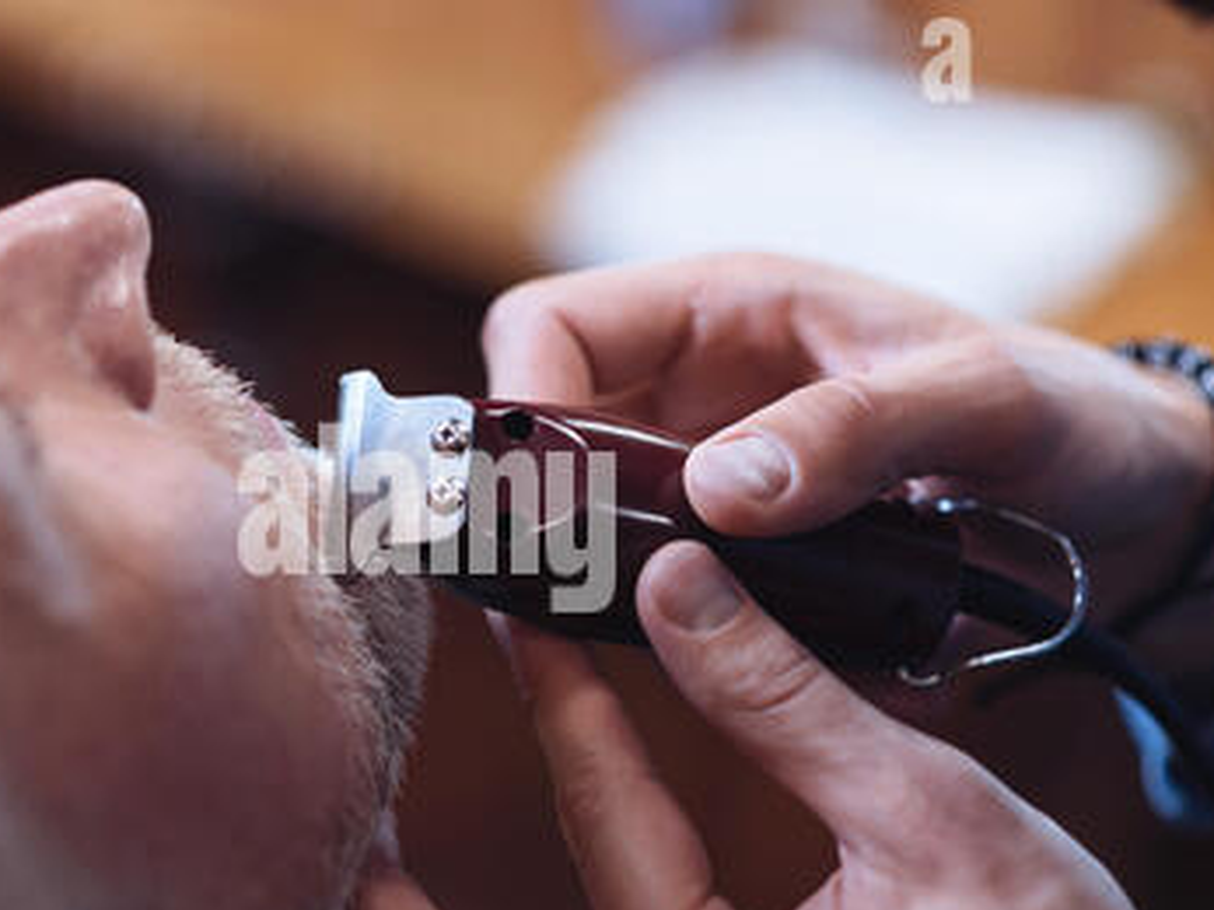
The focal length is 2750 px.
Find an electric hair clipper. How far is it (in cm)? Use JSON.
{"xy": [631, 491], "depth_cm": 54.4}
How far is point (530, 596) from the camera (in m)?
0.546
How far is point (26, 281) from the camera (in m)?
0.505
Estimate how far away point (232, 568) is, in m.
0.481
